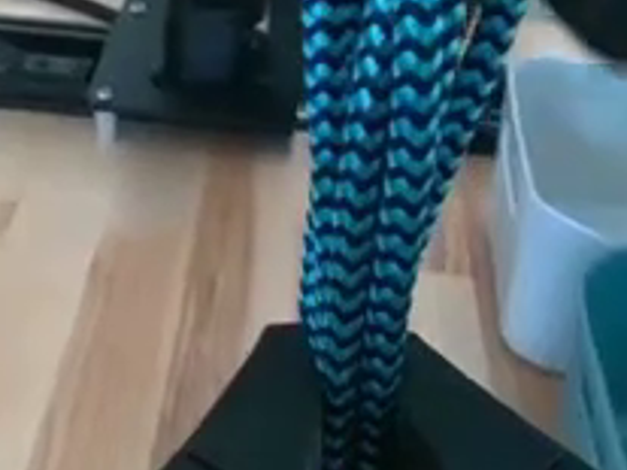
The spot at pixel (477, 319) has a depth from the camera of 44.2 centimeters.
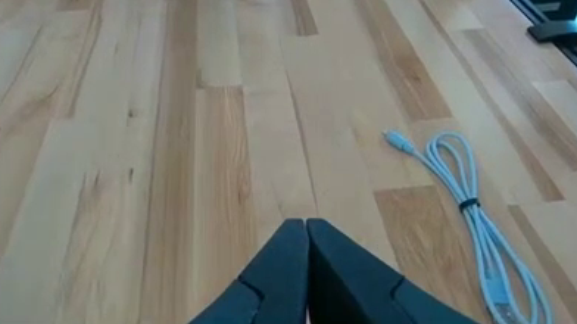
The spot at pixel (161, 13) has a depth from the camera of 55.0 centimeters.
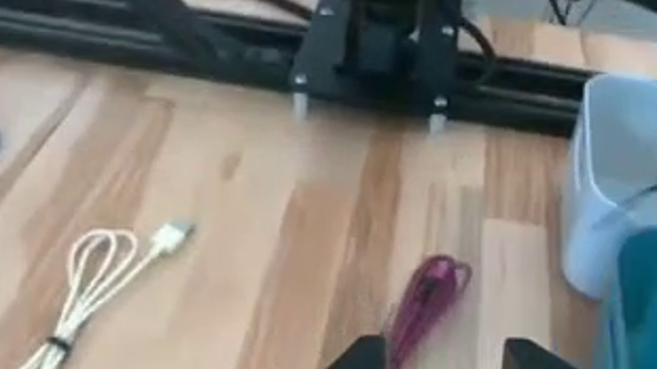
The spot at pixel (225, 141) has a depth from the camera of 51.0 centimeters.
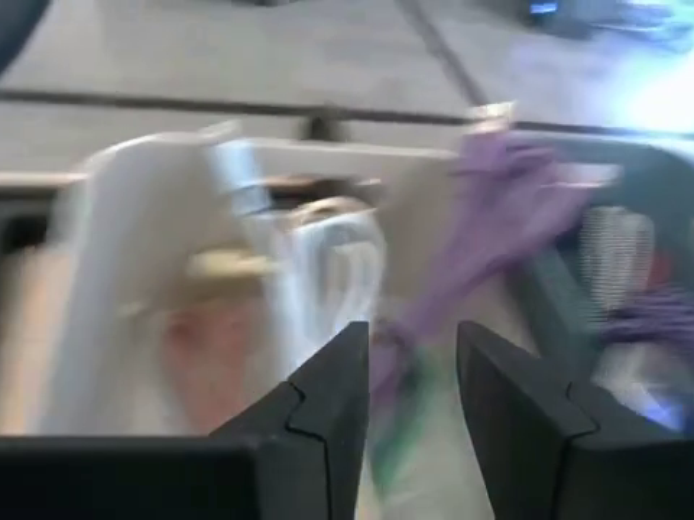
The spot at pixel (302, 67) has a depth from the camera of 209.1 centimeters.
